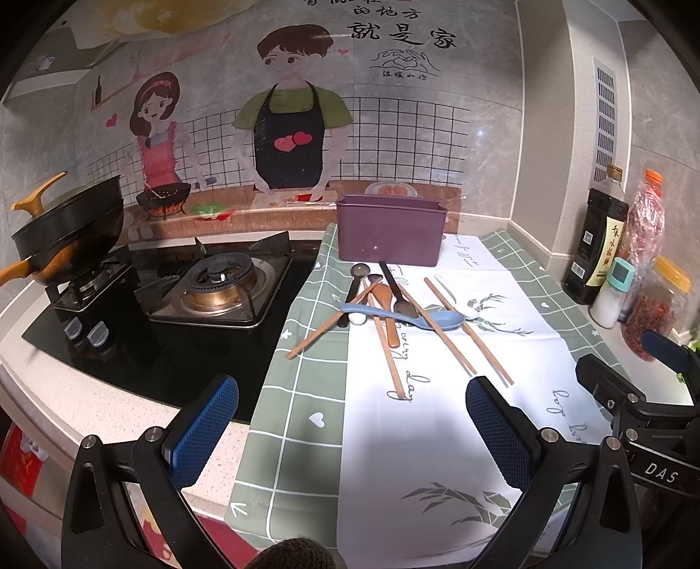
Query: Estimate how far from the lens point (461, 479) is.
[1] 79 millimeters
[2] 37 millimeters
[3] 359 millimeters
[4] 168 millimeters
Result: 4
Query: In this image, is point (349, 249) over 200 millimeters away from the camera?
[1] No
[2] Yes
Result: 2
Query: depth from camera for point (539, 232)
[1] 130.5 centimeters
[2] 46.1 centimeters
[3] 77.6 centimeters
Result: 2
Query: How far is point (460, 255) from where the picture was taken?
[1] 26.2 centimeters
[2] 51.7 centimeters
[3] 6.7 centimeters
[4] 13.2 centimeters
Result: 2
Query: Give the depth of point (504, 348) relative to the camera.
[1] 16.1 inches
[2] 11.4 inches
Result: 2
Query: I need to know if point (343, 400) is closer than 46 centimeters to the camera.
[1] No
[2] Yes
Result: 2
